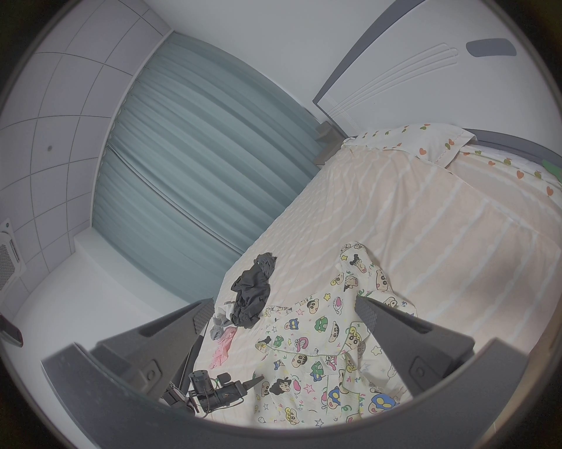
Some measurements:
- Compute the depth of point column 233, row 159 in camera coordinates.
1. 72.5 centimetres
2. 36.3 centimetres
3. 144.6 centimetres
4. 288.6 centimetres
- 3. 144.6 centimetres
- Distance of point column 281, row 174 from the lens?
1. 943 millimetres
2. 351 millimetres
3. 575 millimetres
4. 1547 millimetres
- 4. 1547 millimetres
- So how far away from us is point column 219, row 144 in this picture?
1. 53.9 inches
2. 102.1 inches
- 1. 53.9 inches
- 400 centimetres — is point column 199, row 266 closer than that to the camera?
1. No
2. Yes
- 2. Yes
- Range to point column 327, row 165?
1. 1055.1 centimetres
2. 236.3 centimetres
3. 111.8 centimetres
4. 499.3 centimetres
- 3. 111.8 centimetres
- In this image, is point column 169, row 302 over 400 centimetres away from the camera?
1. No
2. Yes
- 1. No
